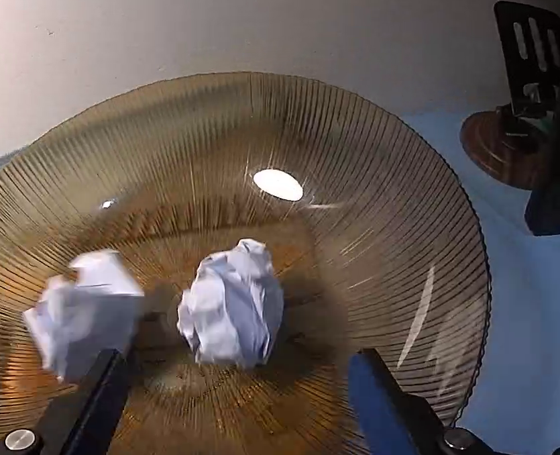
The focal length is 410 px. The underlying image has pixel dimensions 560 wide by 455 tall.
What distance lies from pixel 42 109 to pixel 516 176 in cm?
38.5

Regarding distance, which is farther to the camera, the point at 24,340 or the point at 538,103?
the point at 538,103

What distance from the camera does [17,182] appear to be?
222 mm

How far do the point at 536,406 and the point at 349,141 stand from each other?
0.601ft

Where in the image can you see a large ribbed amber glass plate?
(398, 244)

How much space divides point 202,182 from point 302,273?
9.4 centimetres

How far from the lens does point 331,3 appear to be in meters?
0.263

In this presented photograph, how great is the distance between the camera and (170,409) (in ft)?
0.624

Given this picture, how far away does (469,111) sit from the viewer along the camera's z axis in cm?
33.5

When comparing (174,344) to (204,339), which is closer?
(204,339)

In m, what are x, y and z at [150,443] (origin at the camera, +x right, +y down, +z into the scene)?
(-0.063, 0.107, 0.179)

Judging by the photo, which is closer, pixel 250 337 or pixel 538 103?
pixel 250 337

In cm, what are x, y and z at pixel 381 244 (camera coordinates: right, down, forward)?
(5.4, 0.9, 21.5)

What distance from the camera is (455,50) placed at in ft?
0.957

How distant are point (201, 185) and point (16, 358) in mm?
162

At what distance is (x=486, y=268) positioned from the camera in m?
0.145

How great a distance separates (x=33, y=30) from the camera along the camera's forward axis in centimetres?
24.4

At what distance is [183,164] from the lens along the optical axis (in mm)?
274
